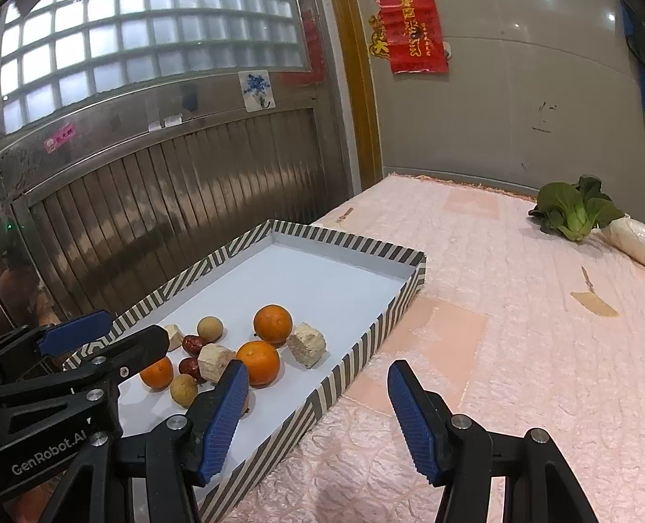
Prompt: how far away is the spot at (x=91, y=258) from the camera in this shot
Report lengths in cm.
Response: 30.0 cm.

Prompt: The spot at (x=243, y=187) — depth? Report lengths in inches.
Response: It's 20.1 in away.

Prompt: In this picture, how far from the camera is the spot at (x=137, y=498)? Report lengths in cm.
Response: Maybe 11.1 cm.

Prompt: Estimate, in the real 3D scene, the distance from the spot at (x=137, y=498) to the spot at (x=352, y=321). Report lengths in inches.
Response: It's about 9.3 in.

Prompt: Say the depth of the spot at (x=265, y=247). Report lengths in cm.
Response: Maybe 39.6 cm.

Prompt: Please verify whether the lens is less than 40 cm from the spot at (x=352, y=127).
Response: No.

